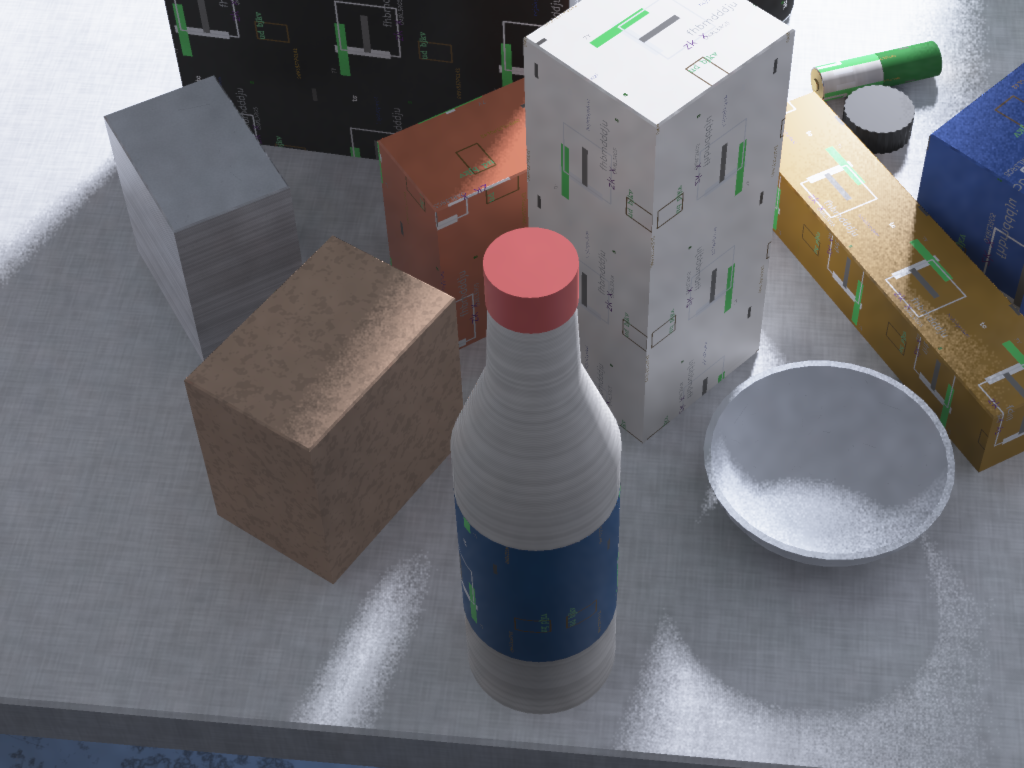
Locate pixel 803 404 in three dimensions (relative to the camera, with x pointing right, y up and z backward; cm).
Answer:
(12.7, -0.9, -83.5)

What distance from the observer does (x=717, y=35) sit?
2.379ft

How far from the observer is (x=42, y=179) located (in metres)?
0.957

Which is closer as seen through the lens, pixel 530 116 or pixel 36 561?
pixel 530 116

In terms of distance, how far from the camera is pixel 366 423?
2.487ft

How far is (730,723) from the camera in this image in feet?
2.473

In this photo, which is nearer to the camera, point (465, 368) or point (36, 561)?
point (36, 561)

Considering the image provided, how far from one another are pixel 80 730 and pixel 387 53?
13.44 inches

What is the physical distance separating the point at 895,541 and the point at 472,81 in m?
0.296

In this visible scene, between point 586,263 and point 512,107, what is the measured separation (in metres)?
0.095

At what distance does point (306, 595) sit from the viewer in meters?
0.797

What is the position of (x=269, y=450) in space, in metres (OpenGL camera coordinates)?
(-0.095, -0.026, -0.748)

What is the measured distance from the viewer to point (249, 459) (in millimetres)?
765

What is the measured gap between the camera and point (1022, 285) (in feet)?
2.822

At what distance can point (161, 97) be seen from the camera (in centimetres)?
86.1

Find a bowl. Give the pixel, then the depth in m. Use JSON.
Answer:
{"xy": [828, 462], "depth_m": 0.828}

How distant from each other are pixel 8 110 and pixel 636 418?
0.385m

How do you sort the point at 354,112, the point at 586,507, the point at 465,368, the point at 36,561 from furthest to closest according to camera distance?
1. the point at 354,112
2. the point at 465,368
3. the point at 36,561
4. the point at 586,507

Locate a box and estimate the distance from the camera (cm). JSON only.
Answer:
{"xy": [204, 208], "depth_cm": 81.6}
